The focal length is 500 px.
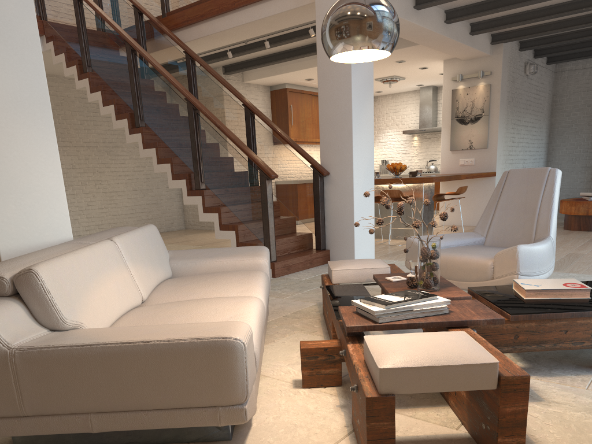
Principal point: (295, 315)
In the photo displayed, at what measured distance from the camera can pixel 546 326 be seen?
8.09 feet

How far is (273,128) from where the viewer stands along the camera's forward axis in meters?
5.96

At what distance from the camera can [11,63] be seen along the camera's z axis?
2.80 m

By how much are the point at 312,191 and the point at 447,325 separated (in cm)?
399

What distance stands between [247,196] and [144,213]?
18.4 ft

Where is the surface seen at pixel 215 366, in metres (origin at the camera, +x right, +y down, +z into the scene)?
(-0.27, 0.17, 1.71)

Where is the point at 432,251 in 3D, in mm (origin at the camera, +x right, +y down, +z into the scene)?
(720, -343, 2666)

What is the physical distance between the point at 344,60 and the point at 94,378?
1678 mm

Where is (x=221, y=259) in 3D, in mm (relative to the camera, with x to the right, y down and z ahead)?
(-532, -403, 3581)

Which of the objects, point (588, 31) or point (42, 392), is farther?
point (588, 31)

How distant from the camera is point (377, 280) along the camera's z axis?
314 cm

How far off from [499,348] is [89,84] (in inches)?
249

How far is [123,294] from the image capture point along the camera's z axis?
8.38 feet

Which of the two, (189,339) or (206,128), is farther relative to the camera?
(206,128)

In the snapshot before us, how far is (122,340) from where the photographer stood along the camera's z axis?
5.64ft

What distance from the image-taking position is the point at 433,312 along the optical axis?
7.56 ft

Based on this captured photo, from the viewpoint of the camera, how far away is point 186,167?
19.9 feet

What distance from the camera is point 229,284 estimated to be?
2.99 meters

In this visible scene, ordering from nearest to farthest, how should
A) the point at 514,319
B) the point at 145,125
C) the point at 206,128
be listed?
1. the point at 514,319
2. the point at 206,128
3. the point at 145,125

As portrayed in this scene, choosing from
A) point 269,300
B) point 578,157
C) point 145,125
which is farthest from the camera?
point 578,157

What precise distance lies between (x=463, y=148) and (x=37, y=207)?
25.1ft

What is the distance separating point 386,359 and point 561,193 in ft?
36.5

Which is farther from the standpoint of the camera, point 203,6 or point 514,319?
point 203,6
